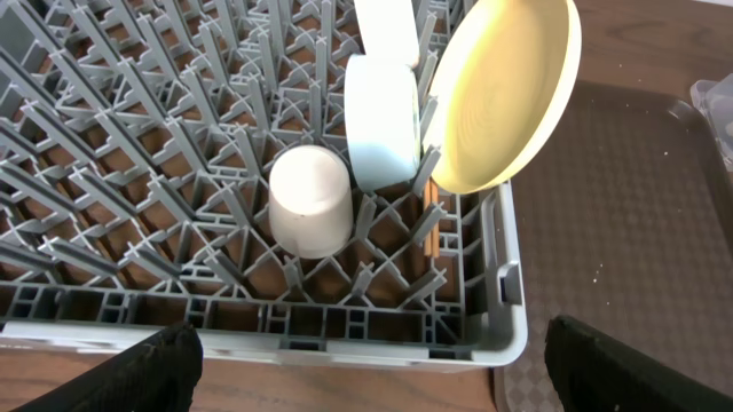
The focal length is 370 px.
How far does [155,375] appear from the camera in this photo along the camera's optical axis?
76 millimetres

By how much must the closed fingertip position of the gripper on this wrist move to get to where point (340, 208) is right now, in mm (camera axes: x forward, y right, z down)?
(178, -20, -32)

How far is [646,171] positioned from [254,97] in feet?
1.468

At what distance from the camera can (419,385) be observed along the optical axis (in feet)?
1.048

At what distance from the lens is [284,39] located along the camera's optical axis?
1.392ft

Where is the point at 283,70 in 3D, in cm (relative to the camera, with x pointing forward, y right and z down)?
(42.3, -9.8, -15.5)

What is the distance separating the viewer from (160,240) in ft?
1.081

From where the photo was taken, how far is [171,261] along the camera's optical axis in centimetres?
33.0

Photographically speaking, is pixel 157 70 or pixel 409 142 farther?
pixel 157 70

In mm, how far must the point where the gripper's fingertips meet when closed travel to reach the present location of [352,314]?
236

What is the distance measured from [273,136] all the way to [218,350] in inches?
8.30

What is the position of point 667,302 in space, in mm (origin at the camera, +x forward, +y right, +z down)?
(374, 303, 98)

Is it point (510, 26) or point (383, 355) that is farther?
point (510, 26)

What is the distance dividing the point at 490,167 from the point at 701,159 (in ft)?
1.133

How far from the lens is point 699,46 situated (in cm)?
54.3

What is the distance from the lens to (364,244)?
34.9 centimetres

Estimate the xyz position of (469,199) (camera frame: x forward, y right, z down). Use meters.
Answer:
(0.376, 0.101, -0.007)

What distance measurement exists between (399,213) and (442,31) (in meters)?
0.263

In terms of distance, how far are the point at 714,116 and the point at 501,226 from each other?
413 mm

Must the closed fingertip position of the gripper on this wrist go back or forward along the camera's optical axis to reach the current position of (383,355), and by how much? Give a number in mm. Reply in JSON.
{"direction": "forward", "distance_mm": 143}

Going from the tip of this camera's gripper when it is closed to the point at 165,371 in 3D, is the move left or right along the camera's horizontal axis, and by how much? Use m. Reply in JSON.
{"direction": "left", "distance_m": 0.043}

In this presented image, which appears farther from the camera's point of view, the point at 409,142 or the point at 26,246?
the point at 26,246

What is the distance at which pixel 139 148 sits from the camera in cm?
32.8

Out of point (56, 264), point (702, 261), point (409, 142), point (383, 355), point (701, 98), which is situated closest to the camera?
point (383, 355)

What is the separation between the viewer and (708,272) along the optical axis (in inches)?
15.47

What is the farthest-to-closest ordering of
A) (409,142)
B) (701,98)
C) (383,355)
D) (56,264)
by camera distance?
(701,98), (56,264), (409,142), (383,355)

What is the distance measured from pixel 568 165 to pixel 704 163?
18.3 centimetres
